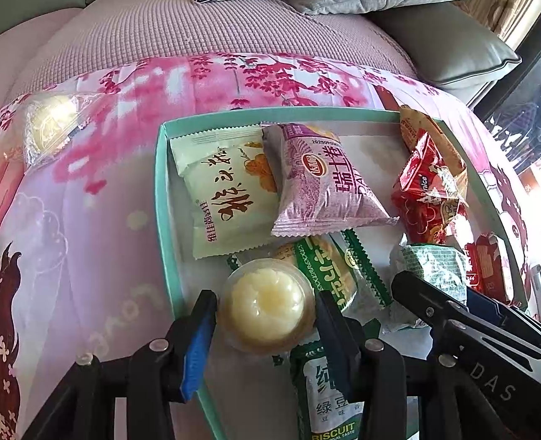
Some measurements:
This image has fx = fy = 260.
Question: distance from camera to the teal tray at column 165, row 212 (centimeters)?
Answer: Approximately 13.0 cm.

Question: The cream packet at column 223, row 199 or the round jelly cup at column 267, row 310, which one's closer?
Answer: Closer: the round jelly cup

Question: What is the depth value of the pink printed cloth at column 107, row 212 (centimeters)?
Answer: It's roughly 14.4 cm from the lens.

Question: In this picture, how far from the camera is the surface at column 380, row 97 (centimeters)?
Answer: 25.7 cm, roughly.

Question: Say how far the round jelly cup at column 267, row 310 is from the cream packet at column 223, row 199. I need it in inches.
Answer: Around 2.6 in.

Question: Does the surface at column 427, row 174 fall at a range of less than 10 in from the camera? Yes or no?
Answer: Yes.

